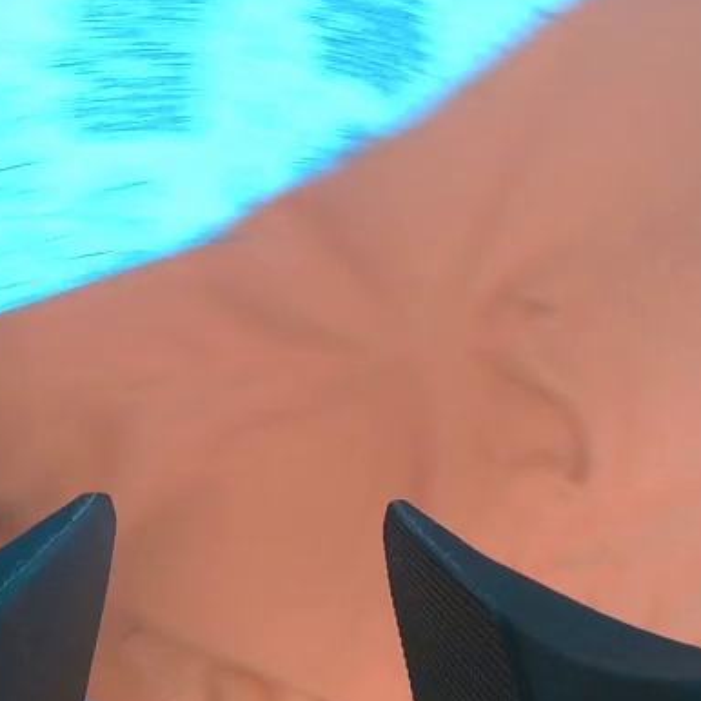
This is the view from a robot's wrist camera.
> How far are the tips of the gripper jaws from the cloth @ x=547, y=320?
The gap from the gripper tips to the cloth @ x=547, y=320 is around 22 cm.
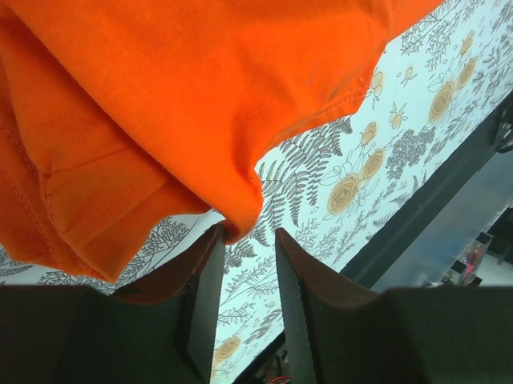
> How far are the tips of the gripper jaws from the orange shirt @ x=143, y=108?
The gap from the gripper tips to the orange shirt @ x=143, y=108 is around 7 cm.
